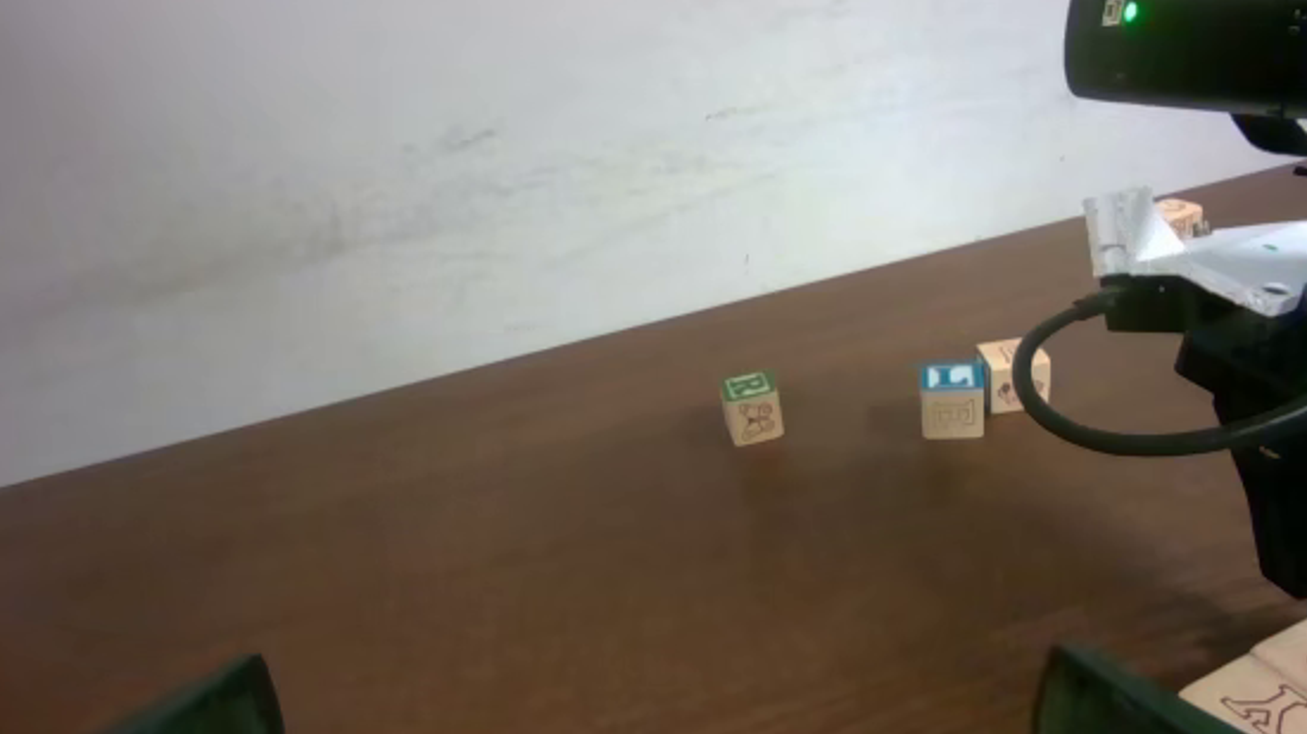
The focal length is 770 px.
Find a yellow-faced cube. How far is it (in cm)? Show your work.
Location: (747, 393)
Opposite edges: (746, 377), (758, 440)
Apparent size = sqrt((758 - 746)^2 + (440 - 377)^2) = 64 px
Real size: about 3.7 cm
Depth = focal length * real size / apparent size = 770 * 3.7 / 64 = 44.5 cm
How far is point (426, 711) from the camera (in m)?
0.326
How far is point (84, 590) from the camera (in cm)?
46.6
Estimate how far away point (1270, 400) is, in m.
0.215
